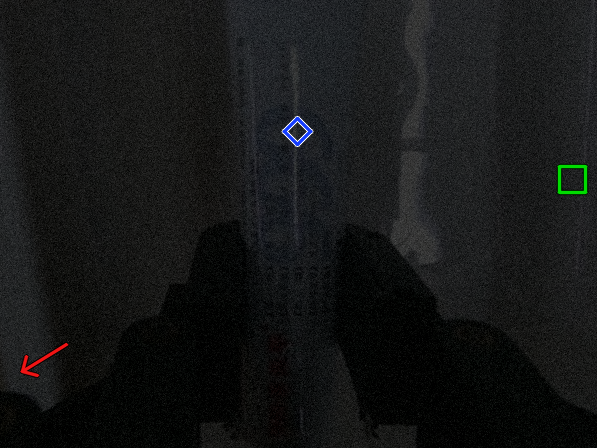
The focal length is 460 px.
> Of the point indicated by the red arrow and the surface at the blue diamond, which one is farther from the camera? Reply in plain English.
The point indicated by the red arrow is deeper.
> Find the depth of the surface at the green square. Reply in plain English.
Close to 0.198 metres.
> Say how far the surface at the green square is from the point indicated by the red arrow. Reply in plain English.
About 0.245 metres apart.
